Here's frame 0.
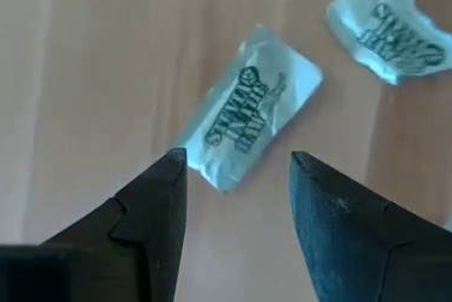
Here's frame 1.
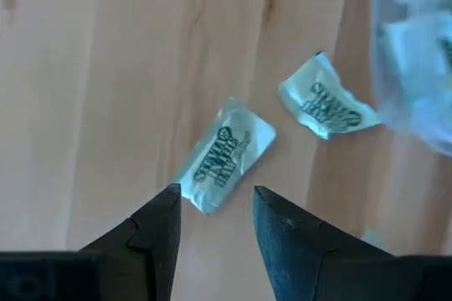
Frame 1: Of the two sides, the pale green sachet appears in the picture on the right.
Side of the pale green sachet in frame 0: right.
